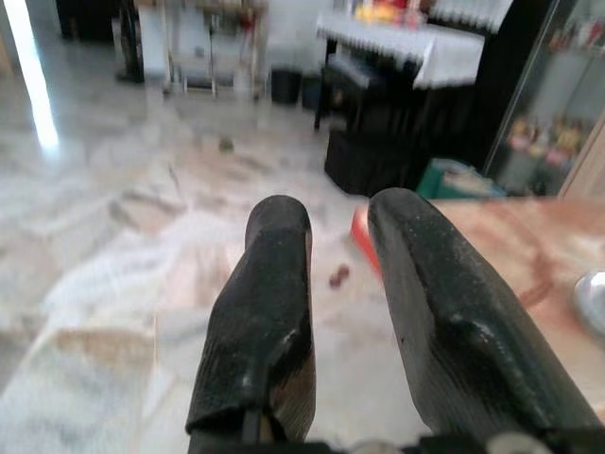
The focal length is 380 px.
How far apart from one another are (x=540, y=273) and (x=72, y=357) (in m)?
1.068

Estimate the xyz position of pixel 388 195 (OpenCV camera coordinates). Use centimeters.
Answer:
(2.2, -0.8, 9.8)

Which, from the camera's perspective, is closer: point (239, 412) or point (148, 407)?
point (239, 412)

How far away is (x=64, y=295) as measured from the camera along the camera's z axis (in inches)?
44.66

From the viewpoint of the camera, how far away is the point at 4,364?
0.928m

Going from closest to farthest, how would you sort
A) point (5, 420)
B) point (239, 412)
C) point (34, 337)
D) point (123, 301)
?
point (239, 412)
point (5, 420)
point (34, 337)
point (123, 301)

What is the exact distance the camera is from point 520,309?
70 millimetres

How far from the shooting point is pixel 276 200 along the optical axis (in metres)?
0.093

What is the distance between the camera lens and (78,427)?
83.2 centimetres

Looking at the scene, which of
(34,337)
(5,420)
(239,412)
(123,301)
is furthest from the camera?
(123,301)

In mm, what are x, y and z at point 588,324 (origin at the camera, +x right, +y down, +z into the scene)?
(195, 68, 258)

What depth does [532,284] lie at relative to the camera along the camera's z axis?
0.957ft

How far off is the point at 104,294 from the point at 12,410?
37.2cm

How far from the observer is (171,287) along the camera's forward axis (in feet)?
4.010

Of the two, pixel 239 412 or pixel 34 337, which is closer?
pixel 239 412

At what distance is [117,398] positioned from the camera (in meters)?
0.893

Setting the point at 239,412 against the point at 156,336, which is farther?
the point at 156,336

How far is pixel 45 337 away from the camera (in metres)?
1.007

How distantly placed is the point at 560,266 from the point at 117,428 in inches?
36.05

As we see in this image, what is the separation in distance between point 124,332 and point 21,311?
0.304 meters

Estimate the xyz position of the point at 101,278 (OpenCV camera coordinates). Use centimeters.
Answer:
(-64.3, 17.1, 120.9)

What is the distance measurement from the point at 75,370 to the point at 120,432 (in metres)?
0.219

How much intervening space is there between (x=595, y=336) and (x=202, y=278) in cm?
115.6
